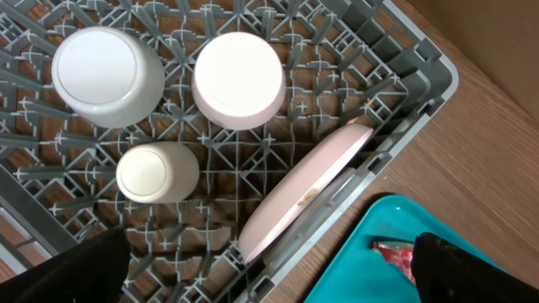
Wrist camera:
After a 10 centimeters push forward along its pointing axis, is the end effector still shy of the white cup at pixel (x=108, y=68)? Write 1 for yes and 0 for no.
1

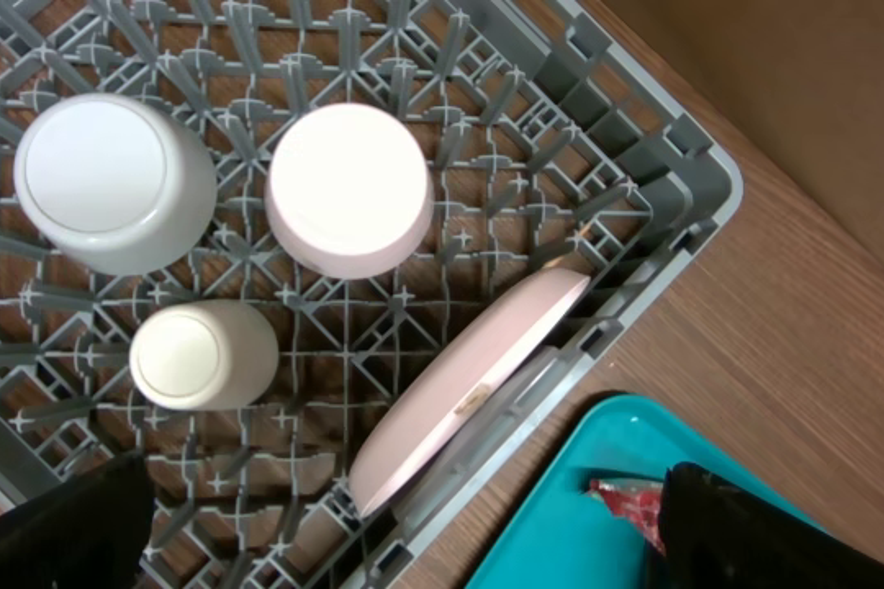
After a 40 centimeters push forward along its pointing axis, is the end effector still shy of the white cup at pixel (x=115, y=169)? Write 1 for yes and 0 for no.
0

